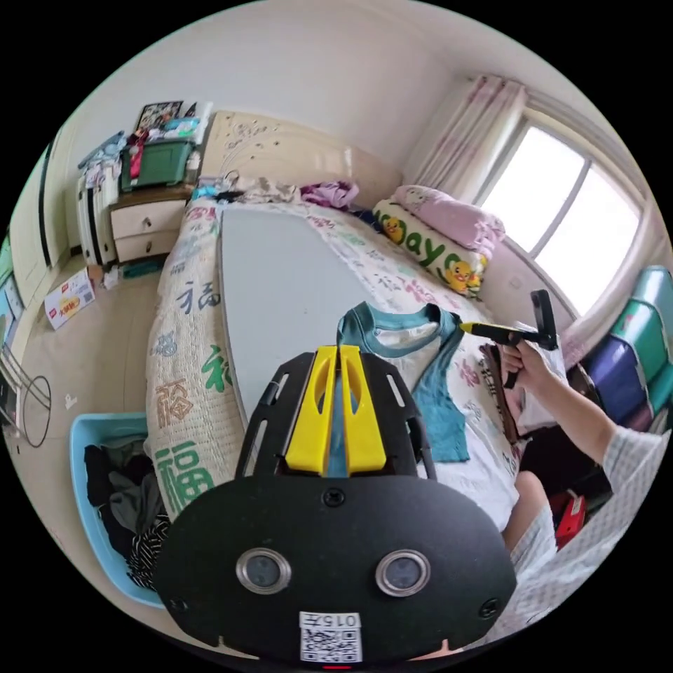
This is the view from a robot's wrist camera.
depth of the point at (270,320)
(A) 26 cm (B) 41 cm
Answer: B
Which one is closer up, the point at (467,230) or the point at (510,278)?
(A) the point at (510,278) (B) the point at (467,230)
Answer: B
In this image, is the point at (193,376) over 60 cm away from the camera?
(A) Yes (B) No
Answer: B
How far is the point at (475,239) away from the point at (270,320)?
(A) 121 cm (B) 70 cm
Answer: A
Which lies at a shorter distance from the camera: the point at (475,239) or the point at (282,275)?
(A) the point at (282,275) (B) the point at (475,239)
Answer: A
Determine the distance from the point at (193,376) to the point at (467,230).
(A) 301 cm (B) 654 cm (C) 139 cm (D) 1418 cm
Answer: C
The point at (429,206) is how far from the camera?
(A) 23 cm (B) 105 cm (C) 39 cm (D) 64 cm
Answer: B
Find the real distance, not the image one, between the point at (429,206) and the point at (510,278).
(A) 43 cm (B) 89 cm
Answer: B
